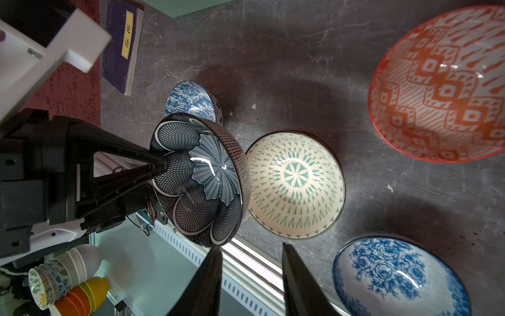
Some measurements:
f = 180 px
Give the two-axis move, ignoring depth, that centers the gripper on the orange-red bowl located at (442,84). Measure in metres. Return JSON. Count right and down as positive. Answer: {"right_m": 0.200, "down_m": -0.066}
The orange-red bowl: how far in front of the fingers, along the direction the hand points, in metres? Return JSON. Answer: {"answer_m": 0.134}
